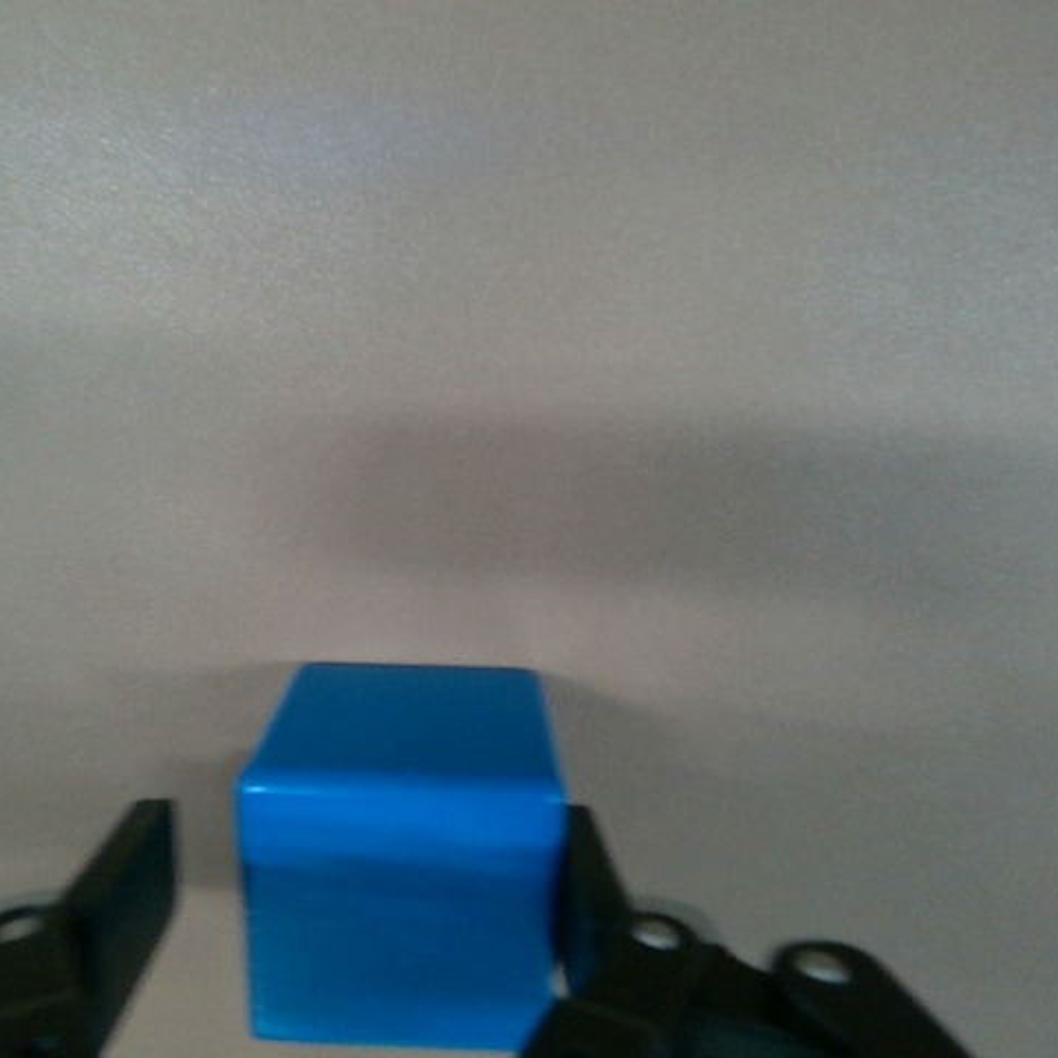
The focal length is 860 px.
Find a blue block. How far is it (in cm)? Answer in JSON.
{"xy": [402, 794], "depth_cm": 13.0}
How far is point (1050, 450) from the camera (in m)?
0.16
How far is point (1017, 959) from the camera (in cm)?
18.5
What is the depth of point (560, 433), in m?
0.16
